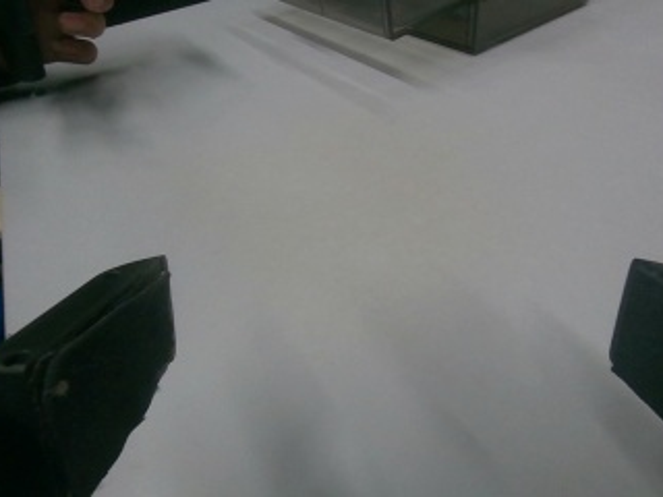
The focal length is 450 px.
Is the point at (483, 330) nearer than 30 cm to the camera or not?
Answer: Yes.
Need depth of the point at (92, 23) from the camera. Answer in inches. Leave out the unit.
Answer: 13.3
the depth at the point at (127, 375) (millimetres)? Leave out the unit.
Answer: 74
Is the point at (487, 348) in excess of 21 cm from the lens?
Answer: No.
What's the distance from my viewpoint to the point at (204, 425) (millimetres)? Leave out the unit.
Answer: 146
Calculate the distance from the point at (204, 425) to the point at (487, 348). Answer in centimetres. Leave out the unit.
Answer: 9.7
